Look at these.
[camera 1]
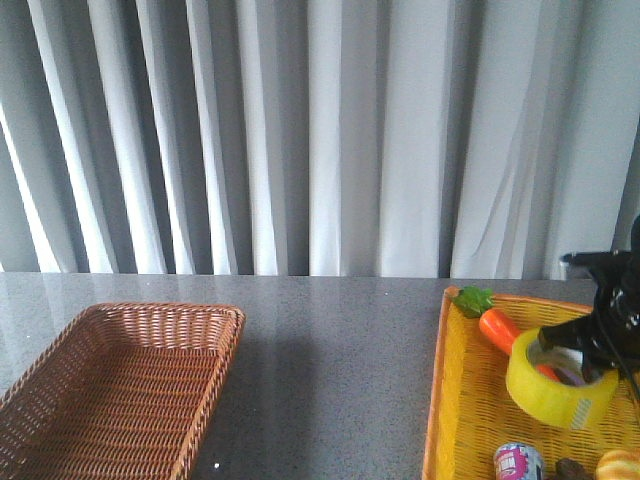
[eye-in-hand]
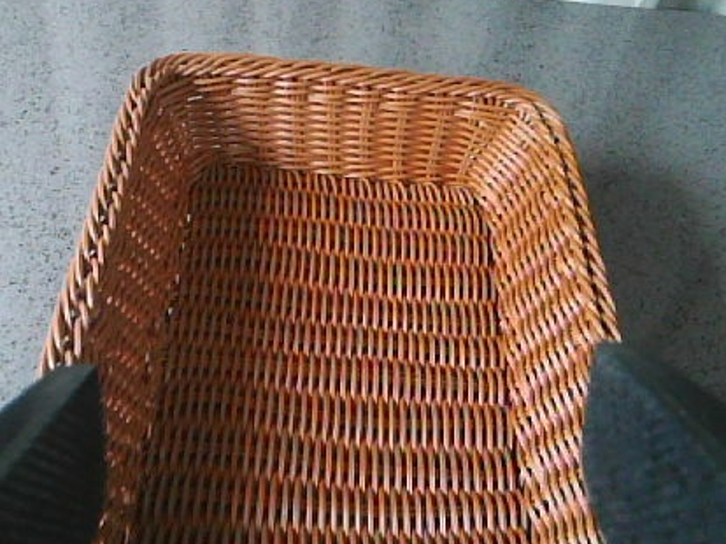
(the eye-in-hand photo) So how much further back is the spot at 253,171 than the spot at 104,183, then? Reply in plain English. The offset in depth of the spot at 253,171 relative to the spot at 104,183 is 9.4 cm.
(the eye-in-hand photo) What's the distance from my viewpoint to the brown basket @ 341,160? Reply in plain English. Measured from the camera, the brown basket @ 341,160 is 51.0 cm away.
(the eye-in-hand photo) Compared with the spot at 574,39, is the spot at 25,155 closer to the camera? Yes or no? Yes
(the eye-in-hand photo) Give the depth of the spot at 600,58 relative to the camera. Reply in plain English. The z-distance from the camera to the spot at 600,58 is 65.4 cm.
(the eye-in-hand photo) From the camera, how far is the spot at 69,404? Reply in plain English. The depth of the spot at 69,404 is 9.7 cm.
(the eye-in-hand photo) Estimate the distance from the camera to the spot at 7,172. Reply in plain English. The estimated depth of the spot at 7,172 from the camera is 49.9 cm.
